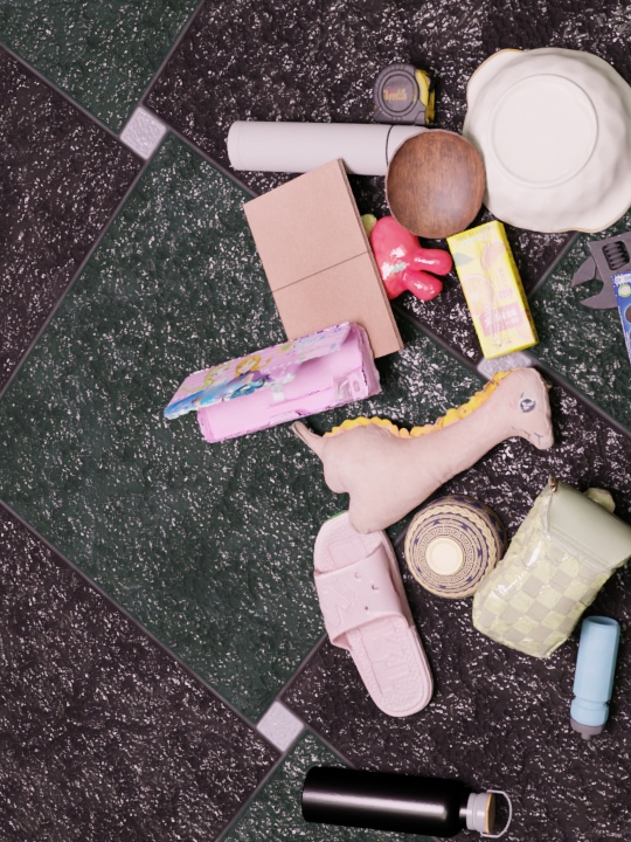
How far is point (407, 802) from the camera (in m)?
1.157
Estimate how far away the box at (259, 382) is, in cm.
115.1
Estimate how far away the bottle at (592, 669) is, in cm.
113.3
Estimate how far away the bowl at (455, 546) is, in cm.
115.1
